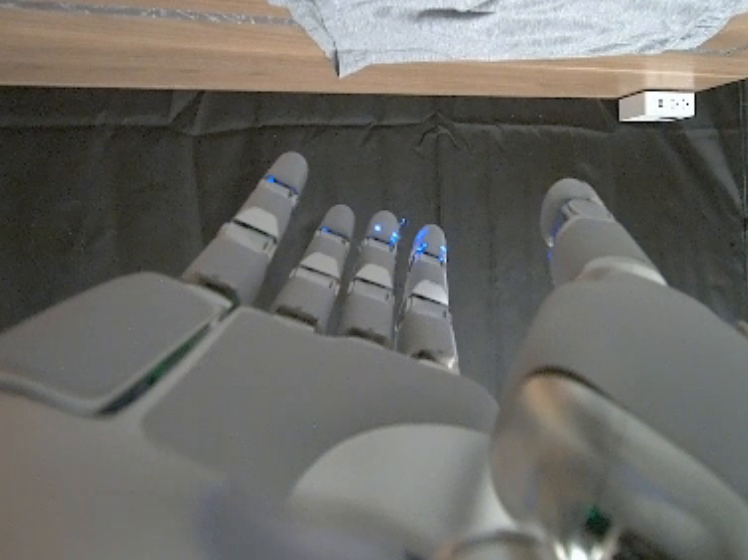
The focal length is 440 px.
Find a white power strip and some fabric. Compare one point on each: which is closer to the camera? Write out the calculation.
White power strip: at (657, 106), depth ≈ 91.4 cm
Fabric: at (30, 191), depth ≈ 61.2 cm
Comparison: 61.2 < 91.4
Closer to the camera: fabric
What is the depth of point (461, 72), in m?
0.658
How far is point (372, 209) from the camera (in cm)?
75.4
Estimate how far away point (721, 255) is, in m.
1.042
